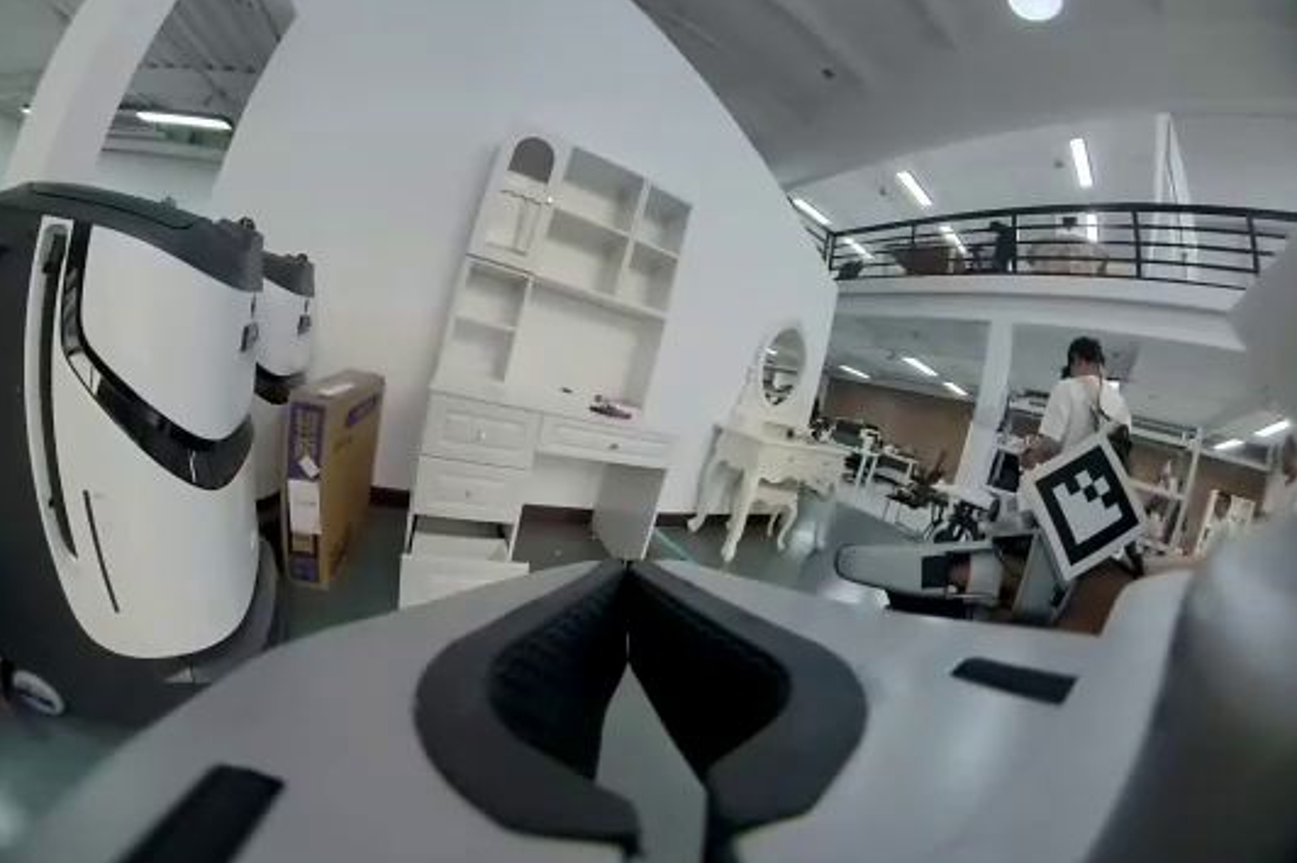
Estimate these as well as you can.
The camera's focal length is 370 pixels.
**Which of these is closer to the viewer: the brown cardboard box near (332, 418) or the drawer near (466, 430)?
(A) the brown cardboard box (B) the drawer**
(A) the brown cardboard box

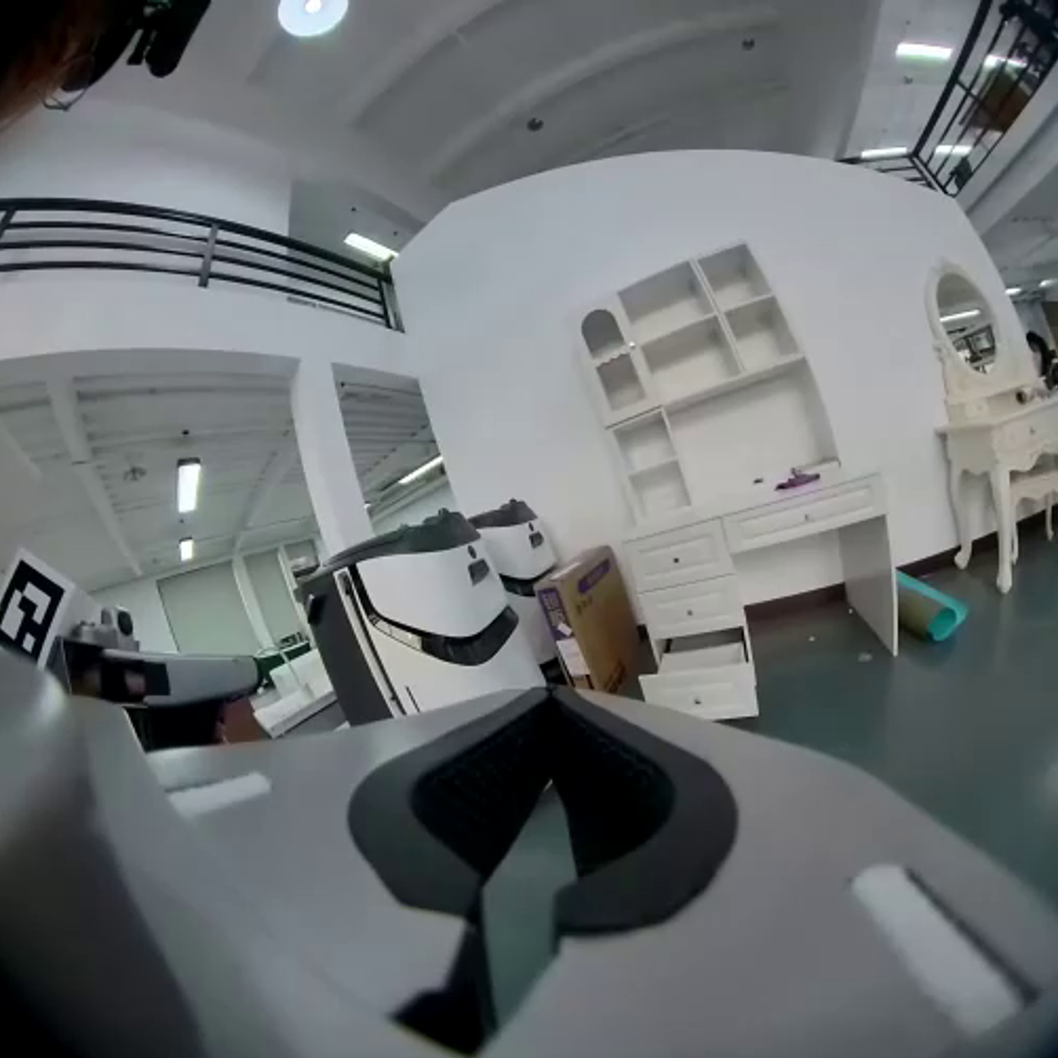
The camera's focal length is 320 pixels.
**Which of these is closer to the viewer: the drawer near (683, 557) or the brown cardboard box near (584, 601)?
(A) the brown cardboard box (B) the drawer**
(B) the drawer

